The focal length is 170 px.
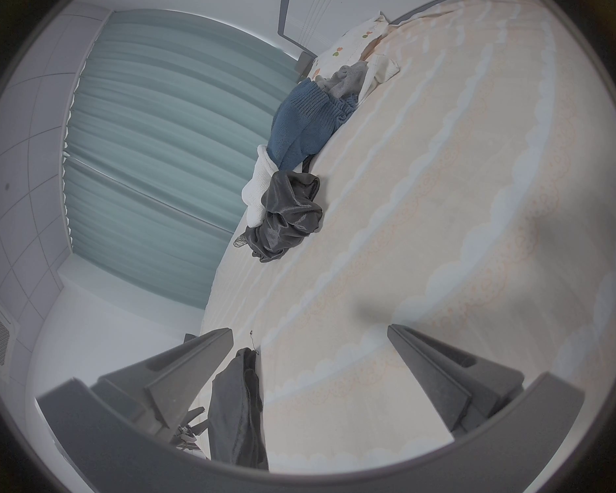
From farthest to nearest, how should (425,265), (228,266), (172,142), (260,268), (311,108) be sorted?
(172,142), (228,266), (260,268), (311,108), (425,265)

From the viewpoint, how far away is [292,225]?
22.9cm

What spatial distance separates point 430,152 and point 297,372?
235 millimetres

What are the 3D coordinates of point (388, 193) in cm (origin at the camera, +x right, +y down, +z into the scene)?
(7.2, -4.7, 14.0)

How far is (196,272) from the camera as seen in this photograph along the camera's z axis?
1.944m

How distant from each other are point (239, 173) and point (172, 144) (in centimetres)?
68.2

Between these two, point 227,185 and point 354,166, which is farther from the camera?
point 227,185

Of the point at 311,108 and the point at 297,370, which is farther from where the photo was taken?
the point at 311,108

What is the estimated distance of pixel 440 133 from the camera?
0.344 ft

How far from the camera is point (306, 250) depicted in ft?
0.746

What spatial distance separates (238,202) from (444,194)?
1.714 meters

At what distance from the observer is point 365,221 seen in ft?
0.504

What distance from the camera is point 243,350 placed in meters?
0.226

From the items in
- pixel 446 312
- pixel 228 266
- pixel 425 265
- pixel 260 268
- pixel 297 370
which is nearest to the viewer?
pixel 446 312

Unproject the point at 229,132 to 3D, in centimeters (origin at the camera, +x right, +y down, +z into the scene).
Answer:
(-65.9, -95.4, 118.8)

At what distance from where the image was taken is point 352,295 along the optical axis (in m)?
0.135

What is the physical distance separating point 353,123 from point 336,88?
0.277 ft

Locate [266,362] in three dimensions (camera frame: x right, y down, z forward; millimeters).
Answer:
(-56, 159, 203)

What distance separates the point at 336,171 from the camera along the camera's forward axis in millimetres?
241

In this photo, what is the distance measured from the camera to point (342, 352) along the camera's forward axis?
0.390 feet

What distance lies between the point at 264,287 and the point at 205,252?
1.886 meters

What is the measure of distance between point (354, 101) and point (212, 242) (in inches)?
75.24

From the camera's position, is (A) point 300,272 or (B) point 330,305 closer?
(B) point 330,305
